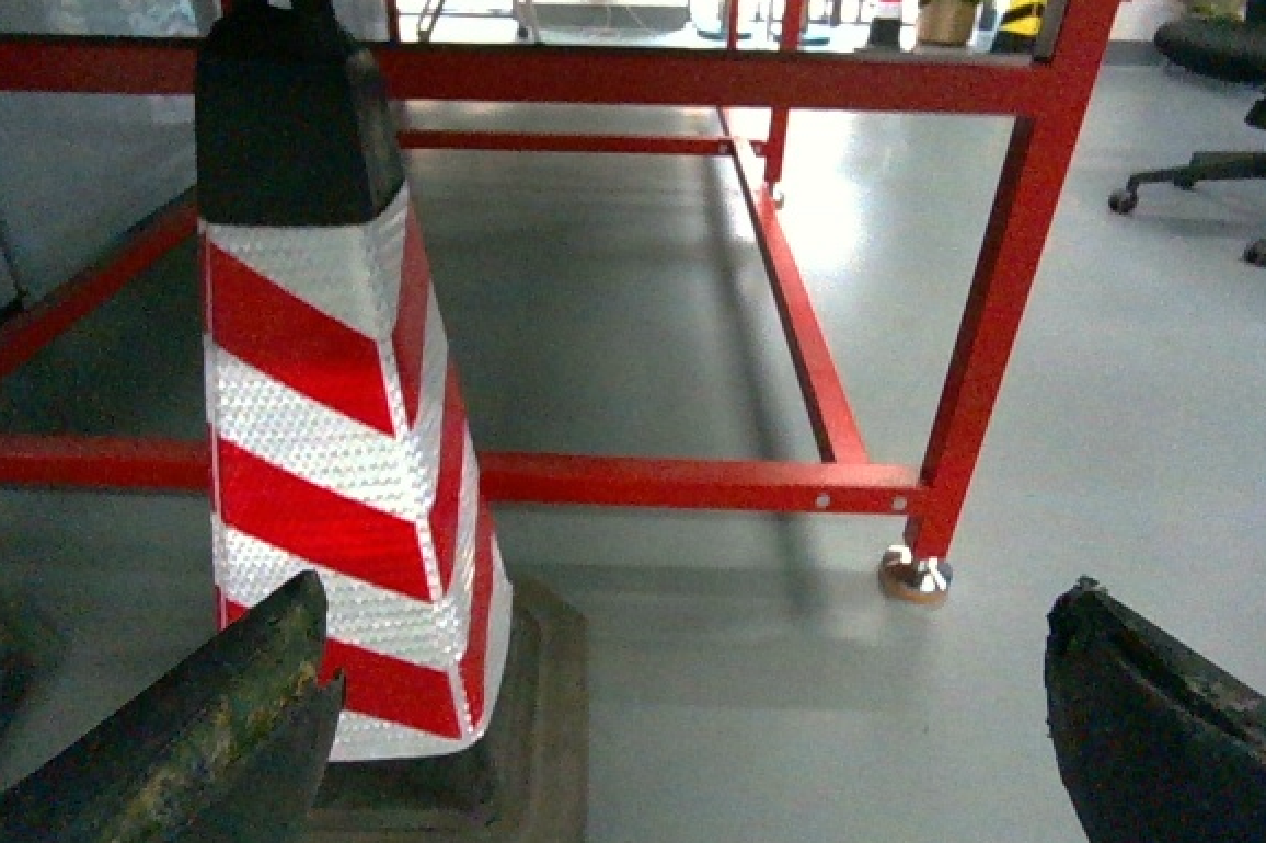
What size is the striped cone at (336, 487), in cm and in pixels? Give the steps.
Real size ~ 52.9 cm
Opposite edges: (219, 23), (404, 755)
Size in the image = sqrt((404 - 219)**2 + (755 - 23)**2) = 755 px
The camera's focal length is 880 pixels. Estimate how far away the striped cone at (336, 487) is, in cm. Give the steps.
Distance from the camera = focal length * real size / size in the image = 880 * 52.9 / 755 = 61.7 cm
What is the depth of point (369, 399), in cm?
55.7
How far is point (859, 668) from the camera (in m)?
0.902
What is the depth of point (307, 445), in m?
0.568
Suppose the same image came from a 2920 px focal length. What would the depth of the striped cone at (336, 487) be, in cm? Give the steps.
Distance from the camera = focal length * real size / size in the image = 2920 * 52.9 / 755 = 204.6 cm
